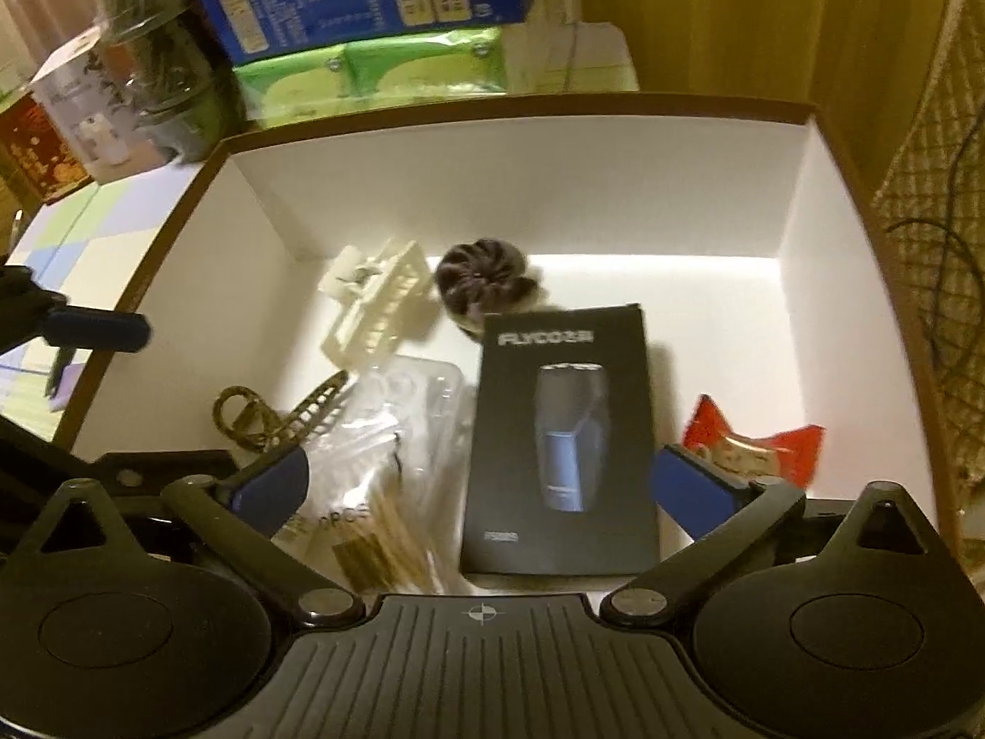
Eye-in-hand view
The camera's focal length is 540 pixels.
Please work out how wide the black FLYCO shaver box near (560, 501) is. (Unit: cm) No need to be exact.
7cm
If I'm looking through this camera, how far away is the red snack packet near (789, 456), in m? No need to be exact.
0.20m
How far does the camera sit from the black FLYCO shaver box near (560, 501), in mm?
194mm
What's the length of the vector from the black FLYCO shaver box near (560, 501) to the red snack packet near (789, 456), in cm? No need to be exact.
10cm
